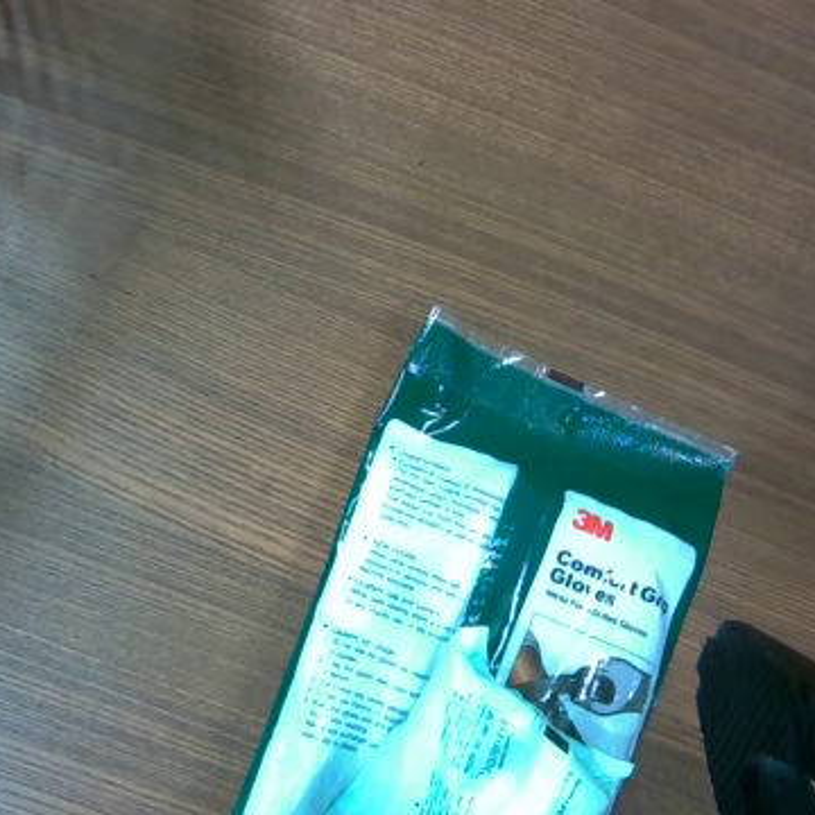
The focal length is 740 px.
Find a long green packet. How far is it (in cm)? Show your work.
Pixel: (526, 530)
Opposite edges: (331, 557), (661, 678)
Apparent span = sqrt((661 - 331)^2 + (678 - 557)^2) = 351 px
Physical span ≈ 12.8 cm
Distance = focal length * physical span / apparent span = 740 * 12.8 / 351 = 27.0 cm
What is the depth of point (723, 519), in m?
0.290
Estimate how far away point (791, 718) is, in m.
0.069
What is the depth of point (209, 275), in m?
0.289
